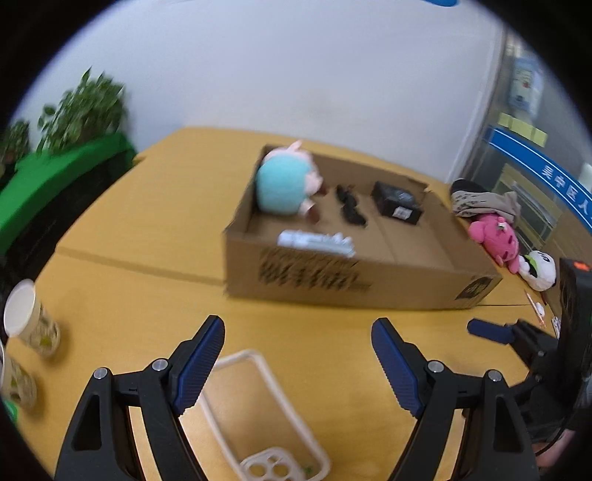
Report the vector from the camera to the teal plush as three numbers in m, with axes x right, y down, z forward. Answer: (-0.021, -0.105, 0.333)
